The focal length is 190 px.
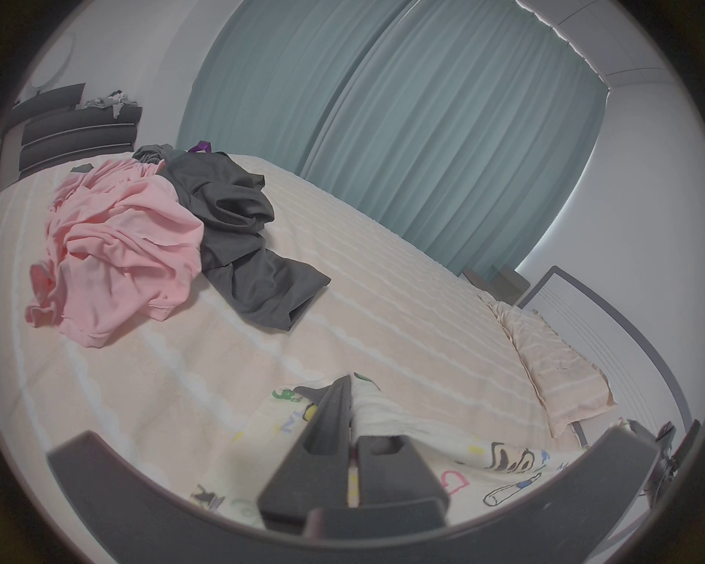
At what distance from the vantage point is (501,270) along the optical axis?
1237mm

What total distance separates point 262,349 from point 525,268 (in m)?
1.667

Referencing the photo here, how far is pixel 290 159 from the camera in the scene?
3.940 ft

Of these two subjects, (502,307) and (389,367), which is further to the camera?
(502,307)

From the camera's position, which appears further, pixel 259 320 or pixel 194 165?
pixel 194 165

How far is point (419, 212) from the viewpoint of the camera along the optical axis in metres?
1.203

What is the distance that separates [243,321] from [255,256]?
0.098 meters

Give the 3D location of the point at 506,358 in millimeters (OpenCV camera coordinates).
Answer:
(481, 236, 462)

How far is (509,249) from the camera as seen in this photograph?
1.197 m

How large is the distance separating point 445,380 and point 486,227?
1.332m

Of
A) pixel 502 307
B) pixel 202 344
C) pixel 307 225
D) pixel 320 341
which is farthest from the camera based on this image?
pixel 502 307

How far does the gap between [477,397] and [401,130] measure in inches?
53.84

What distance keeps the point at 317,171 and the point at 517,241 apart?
1579 millimetres

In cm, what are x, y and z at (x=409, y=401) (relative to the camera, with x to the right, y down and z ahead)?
(7.2, 14.7, 20.5)

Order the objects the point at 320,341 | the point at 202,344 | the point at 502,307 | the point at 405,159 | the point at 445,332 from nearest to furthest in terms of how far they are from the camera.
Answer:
the point at 202,344, the point at 320,341, the point at 445,332, the point at 502,307, the point at 405,159

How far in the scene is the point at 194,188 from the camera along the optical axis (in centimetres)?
21.7

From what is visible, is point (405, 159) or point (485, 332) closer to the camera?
point (485, 332)

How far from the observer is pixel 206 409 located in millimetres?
106

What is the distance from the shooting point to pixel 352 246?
51.9 centimetres

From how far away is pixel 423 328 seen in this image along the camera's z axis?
360mm

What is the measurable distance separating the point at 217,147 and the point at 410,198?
66.59 inches

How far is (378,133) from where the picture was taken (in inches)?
40.09

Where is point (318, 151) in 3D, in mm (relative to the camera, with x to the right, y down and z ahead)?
(-218, -871, 1103)
